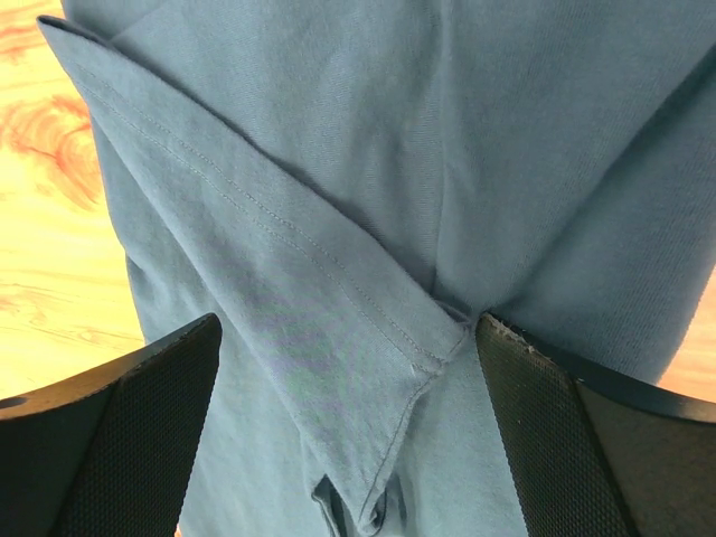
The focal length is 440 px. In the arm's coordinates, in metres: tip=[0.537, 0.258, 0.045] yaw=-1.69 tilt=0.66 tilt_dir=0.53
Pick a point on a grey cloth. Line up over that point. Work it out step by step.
Grey cloth: pixel (349, 178)
Spot straight below the gripper: (358, 317)
Gap right in the picture: about -0.007 m
Gap up in the picture: about 0.048 m
Picture right, in the arm's axes = (cos(yaw), sin(yaw)) = (cos(-1.69), sin(-1.69)) = (-0.119, -0.993)
Picture up, in the arm's axes = (-sin(yaw), cos(yaw)) = (0.993, -0.119)
Move = gap right * picture right + gap up * picture up = -0.007 * (-0.119, -0.993) + 0.048 * (0.993, -0.119) = (0.048, 0.001) m
Target = tip + move = (0.537, 0.258) + (0.048, 0.001) = (0.585, 0.259) m
Distance to move = sqrt(0.048^2 + 0.001^2) = 0.048 m
Lined up before moving (within 0.02 m)? 0.048 >= 0.02, so no
